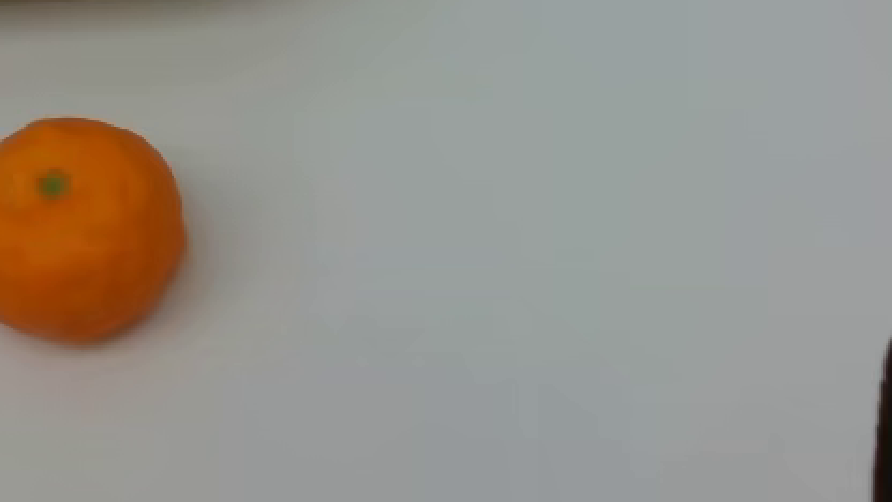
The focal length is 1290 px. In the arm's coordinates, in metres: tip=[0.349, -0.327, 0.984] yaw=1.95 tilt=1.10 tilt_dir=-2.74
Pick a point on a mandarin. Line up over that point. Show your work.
Mandarin: at (71, 228)
Spot straight below the gripper: below the image
Gap right in the image ≈ -0.103 m
Gap up in the image ≈ 0.179 m
Image right, in the arm's axes = (cos(yaw), sin(yaw)) = (cos(1.95), sin(1.95)) = (-0.370, 0.929)
Image up, in the arm's axes = (-sin(yaw), cos(yaw)) = (-0.929, -0.370)
Move = gap right × image right + gap up × image up = -0.103 × (-0.370, 0.929) + 0.179 × (-0.929, -0.370) = (-0.128, -0.162) m
New position = tip + move = (0.349, -0.327) + (-0.128, -0.162) = (0.221, -0.489) m
Length of the move = √((-0.128)² + (-0.162)²) = 0.206 m
Already lined up (within 0.02 m)? 0.206 ≥ 0.02, so no
